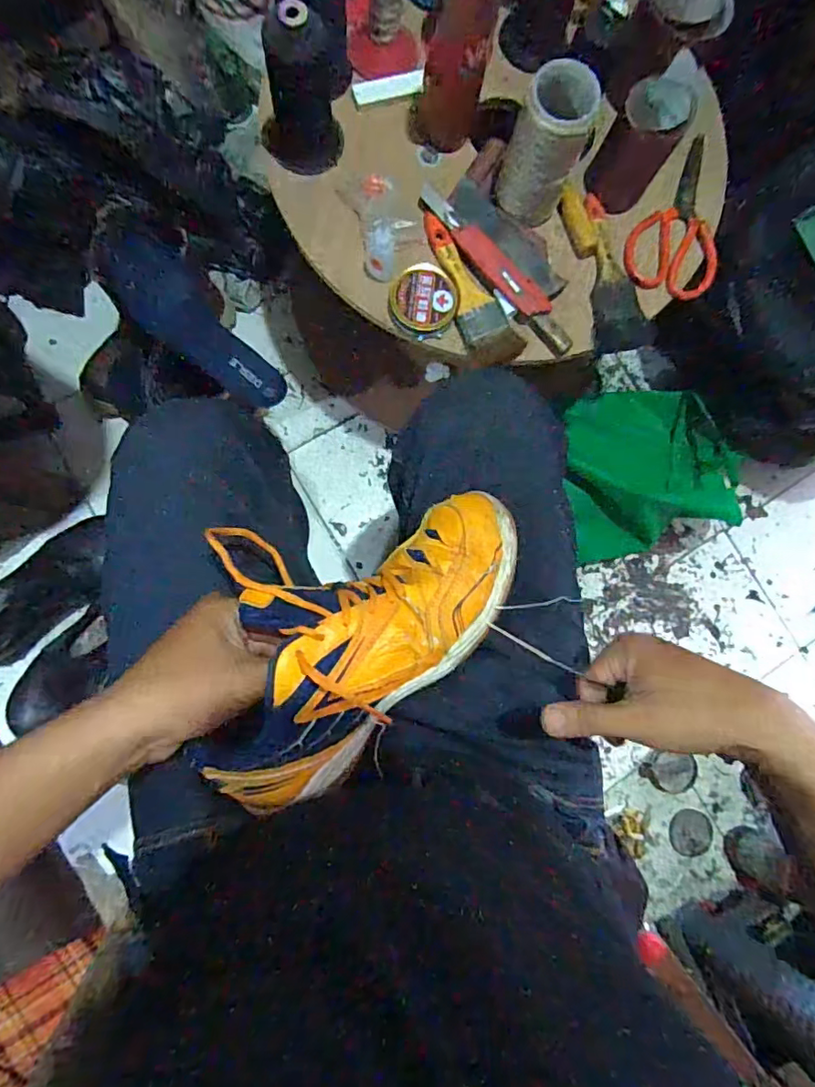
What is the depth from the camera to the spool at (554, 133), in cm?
52.8
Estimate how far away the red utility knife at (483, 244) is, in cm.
57.0
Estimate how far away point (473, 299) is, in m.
0.569
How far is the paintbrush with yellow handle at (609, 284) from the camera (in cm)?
58.8
